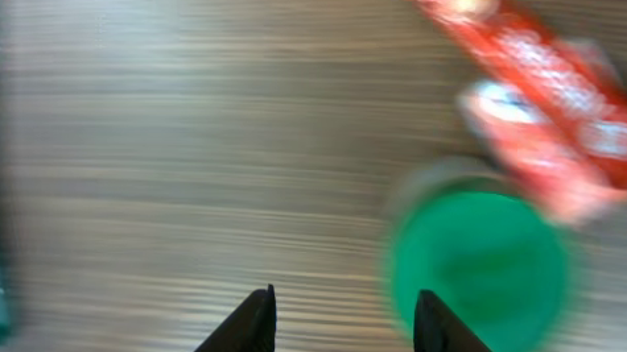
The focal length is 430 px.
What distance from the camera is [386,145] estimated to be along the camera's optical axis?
0.225 m

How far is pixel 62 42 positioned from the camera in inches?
10.17

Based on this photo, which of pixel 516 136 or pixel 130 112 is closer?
pixel 516 136

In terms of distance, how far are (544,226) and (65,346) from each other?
1.013 feet

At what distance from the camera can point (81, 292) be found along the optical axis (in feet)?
0.954

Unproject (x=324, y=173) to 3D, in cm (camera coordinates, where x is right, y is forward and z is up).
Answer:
(0.6, 23.6, 0.2)

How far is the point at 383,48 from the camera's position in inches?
8.48

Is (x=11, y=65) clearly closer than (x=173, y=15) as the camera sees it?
No

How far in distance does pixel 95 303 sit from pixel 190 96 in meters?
0.152

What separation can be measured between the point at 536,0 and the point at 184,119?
196 millimetres

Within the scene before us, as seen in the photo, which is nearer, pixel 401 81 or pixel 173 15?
pixel 401 81

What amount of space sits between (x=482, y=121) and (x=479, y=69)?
32 millimetres

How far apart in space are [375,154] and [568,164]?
0.302 ft

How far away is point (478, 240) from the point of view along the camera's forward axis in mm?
142

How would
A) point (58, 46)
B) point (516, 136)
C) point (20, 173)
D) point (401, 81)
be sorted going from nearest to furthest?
point (516, 136) < point (401, 81) < point (58, 46) < point (20, 173)

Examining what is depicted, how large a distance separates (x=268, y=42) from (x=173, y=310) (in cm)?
17.4

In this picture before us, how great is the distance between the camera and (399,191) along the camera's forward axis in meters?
0.228

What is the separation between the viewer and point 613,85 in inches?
7.59

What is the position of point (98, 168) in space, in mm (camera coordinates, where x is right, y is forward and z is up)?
(-130, 269, 5)

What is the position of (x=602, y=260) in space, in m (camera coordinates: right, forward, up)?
(0.148, 0.210, -0.043)

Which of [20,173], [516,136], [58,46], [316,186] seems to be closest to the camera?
[516,136]

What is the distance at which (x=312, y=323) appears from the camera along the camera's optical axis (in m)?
0.256

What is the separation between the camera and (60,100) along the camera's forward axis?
26.6 centimetres
